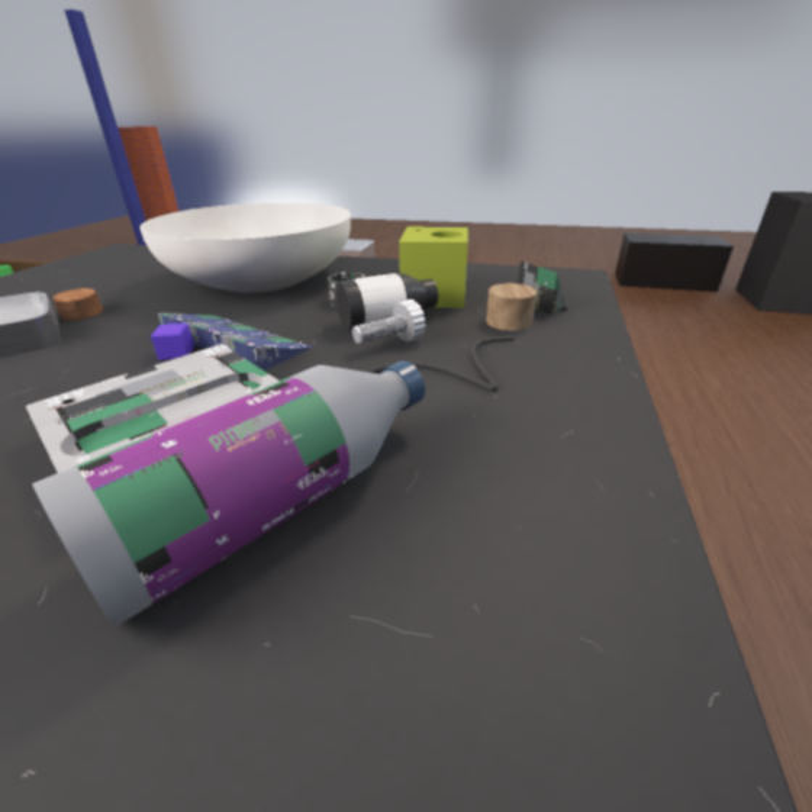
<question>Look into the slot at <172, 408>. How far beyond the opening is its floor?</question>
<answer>0.7 cm</answer>
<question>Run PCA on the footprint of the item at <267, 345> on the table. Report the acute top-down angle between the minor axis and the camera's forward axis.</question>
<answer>35 deg</answer>
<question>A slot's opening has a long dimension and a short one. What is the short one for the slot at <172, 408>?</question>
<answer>3.8 cm</answer>
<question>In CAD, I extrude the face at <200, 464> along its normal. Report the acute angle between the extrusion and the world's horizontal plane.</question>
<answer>55 deg</answer>
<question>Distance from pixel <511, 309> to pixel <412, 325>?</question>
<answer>10.5 cm</answer>
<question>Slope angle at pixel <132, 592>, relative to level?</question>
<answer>85 deg</answer>
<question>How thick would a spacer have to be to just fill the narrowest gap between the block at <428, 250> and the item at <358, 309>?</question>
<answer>1.0 cm</answer>
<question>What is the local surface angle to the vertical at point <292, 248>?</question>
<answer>11 deg</answer>
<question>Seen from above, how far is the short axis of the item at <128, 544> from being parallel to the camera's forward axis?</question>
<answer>46 deg</answer>
